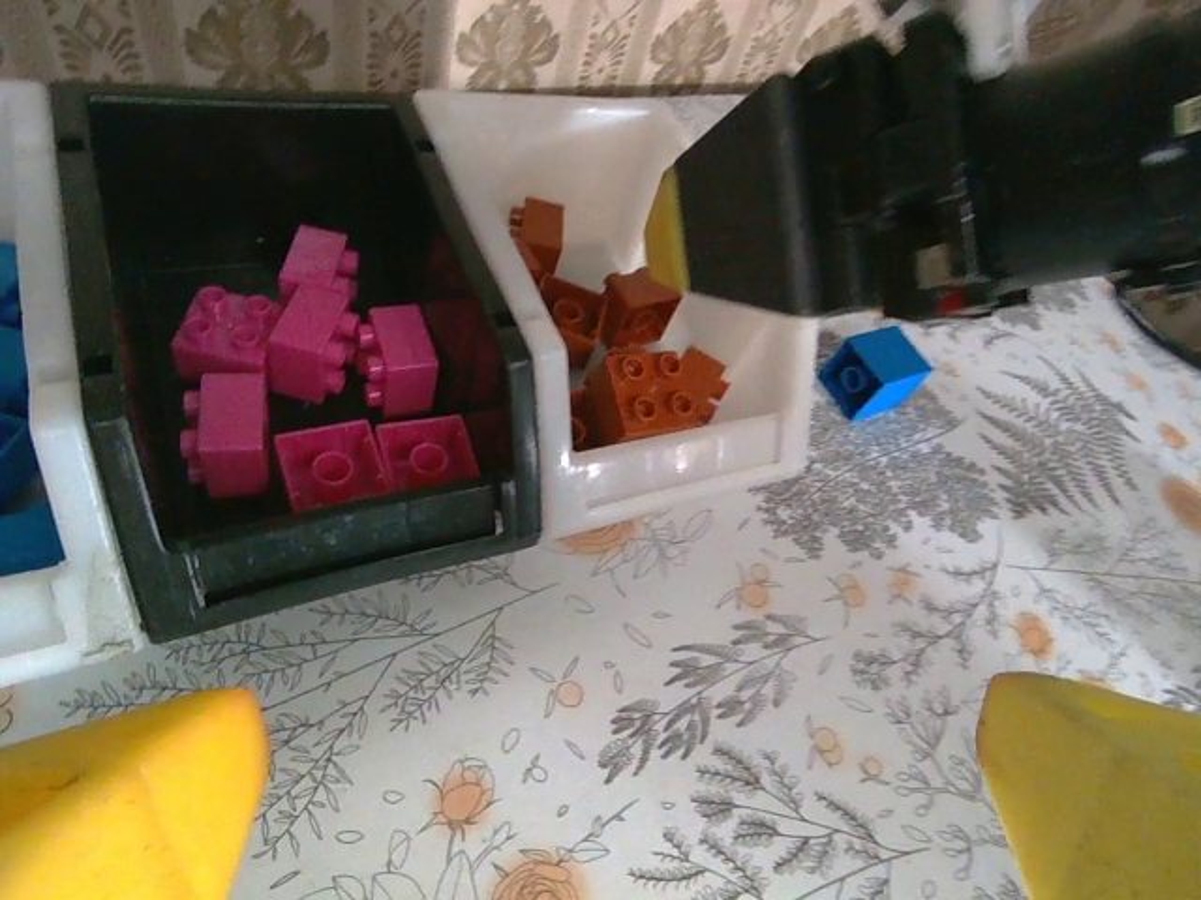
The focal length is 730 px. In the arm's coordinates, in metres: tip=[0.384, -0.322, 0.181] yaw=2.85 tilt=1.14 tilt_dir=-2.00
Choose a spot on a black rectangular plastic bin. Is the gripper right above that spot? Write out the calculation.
Black rectangular plastic bin: pixel (190, 186)
Spot straight below the gripper: (460, 888)
Offset right in the picture ~ -0.136 m
Offset up in the picture ~ 0.216 m
Picture right, in the arm's axes = (cos(yaw), sin(yaw)) = (cos(2.85), sin(2.85)) = (-0.958, 0.287)
Picture up, in the arm's axes = (-sin(yaw), cos(yaw)) = (-0.287, -0.958)
Move = offset right * picture right + offset up * picture up = -0.136 * (-0.958, 0.287) + 0.216 * (-0.287, -0.958) = (0.068, -0.246) m
New position = tip + move = (0.384, -0.322) + (0.068, -0.246) = (0.452, -0.568) m
Length of the move = sqrt(0.068**2 + (-0.246)**2) = 0.255 m
Lined up (within 0.02 m)? 0.255 >= 0.02, so no
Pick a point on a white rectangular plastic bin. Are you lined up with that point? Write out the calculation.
White rectangular plastic bin: pixel (593, 158)
Spot straight below the gripper: (460, 888)
Offset right in the picture ~ 0.018 m
Offset up in the picture ~ 0.289 m
Picture right, in the arm's axes = (cos(yaw), sin(yaw)) = (cos(2.85), sin(2.85)) = (-0.958, 0.287)
Picture up, in the arm's axes = (-sin(yaw), cos(yaw)) = (-0.287, -0.958)
Move = offset right * picture right + offset up * picture up = 0.018 * (-0.958, 0.287) + 0.289 * (-0.287, -0.958) = (-0.100, -0.272) m
New position = tip + move = (0.384, -0.322) + (-0.100, -0.272) = (0.284, -0.594) m
Length of the move = sqrt((-0.100)**2 + (-0.272)**2) = 0.290 m
Lined up (within 0.02 m)? 0.290 >= 0.02, so no
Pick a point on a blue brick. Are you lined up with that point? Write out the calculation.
Blue brick: pixel (873, 374)
Spot straight below the gripper: (460, 888)
Offset right in the picture ~ 0.168 m
Offset up in the picture ~ 0.217 m
Picture right, in the arm's axes = (cos(yaw), sin(yaw)) = (cos(2.85), sin(2.85)) = (-0.958, 0.287)
Picture up, in the arm's axes = (-sin(yaw), cos(yaw)) = (-0.287, -0.958)
Move = offset right * picture right + offset up * picture up = 0.168 * (-0.958, 0.287) + 0.217 * (-0.287, -0.958) = (-0.223, -0.160) m
New position = tip + move = (0.384, -0.322) + (-0.223, -0.160) = (0.161, -0.482) m
Length of the move = sqrt((-0.223)**2 + (-0.160)**2) = 0.274 m
Lined up (within 0.02 m)? 0.274 >= 0.02, so no
